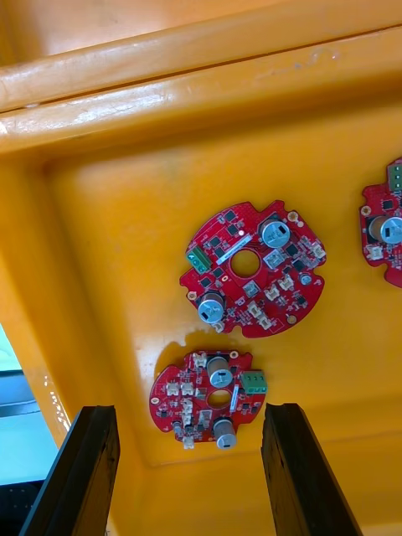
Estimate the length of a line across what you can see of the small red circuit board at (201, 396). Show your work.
True span ≈ 7.2 cm
Edge pixels: (151, 413), (240, 384)
Span in the image = √((240 − 151)² + (413 − 384)²) = 94 px
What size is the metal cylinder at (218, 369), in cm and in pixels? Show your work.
True span ≈ 2.1 cm
Edge pixels: (214, 357), (224, 387)
Span in the image = √((224 − 214)² + (387 − 357)²) = 32 px
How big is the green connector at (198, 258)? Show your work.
True span ≈ 1.6 cm
Edge pixels: (192, 250), (207, 270)
Span in the image = √((207 − 192)² + (270 − 250)²) = 25 px
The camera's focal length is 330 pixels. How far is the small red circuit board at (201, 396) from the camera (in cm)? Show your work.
Distance = focal length × true span / span in the image = 330 × 7.2 / 94 = 25.3 cm
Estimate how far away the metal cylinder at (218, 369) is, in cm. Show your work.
Distance = focal length × true span / span in the image = 330 × 2.1 / 32 = 21.7 cm
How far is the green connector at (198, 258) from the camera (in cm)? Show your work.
Distance = focal length × true span / span in the image = 330 × 1.6 / 25 = 21.1 cm
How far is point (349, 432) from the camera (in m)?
0.276
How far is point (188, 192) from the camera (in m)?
0.209
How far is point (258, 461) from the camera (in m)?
0.279
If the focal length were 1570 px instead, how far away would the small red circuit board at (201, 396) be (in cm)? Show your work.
Distance = focal length × true span / span in the image = 1570 × 7.2 / 94 = 120.3 cm
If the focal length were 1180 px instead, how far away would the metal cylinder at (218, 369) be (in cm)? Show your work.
Distance = focal length × true span / span in the image = 1180 × 2.1 / 32 = 77.4 cm
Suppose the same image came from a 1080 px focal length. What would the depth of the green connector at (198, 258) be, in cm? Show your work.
Distance = focal length × true span / span in the image = 1080 × 1.6 / 25 = 69.1 cm
